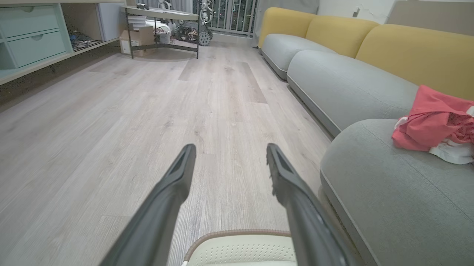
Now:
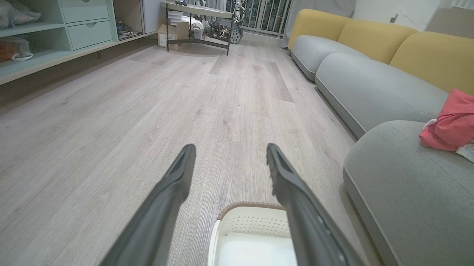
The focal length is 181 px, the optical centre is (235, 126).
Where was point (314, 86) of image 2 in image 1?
[287, 84]
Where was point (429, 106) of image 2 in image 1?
[396, 99]
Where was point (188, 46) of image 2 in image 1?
[154, 51]
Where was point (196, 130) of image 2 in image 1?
[164, 146]
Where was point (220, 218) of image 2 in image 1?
[190, 254]
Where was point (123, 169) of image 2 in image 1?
[80, 202]
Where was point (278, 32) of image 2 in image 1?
[248, 32]
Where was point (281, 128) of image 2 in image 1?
[256, 132]
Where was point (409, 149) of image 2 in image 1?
[382, 151]
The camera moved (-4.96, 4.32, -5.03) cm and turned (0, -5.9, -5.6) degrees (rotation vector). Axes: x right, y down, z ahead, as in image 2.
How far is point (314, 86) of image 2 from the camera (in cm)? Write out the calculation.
Match in image 1: (287, 84)
Lens distortion: small
Without the rotation = (287, 84) rotated by (0, 5.9, 5.6) degrees = (312, 89)
Parallax in y = 89 - 86 = 3 px, too small to triangulate
Depth by eye ~ 184.2 cm
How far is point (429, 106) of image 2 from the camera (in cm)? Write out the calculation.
Match in image 1: (396, 99)
Lens distortion: too large to triangulate
Depth by eye ~ 74.6 cm
